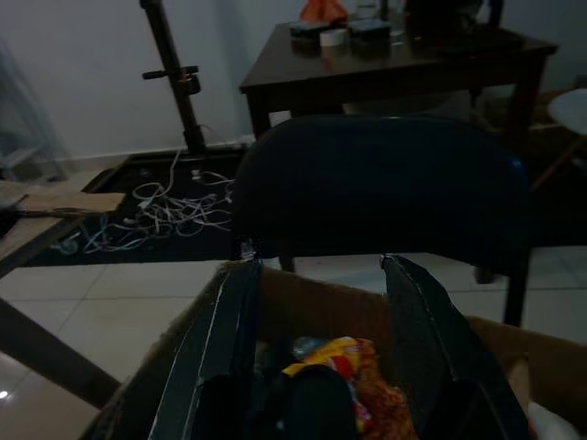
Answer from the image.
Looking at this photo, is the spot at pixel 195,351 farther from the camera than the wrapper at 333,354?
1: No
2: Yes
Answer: 1
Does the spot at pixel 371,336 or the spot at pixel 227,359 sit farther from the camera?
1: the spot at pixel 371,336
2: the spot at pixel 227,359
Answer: 1
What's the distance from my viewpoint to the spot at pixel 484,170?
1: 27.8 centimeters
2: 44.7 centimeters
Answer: 2
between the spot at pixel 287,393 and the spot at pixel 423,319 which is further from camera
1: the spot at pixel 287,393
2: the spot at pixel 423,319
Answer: 1
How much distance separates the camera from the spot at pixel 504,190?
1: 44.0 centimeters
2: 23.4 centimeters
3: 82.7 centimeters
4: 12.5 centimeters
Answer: 1
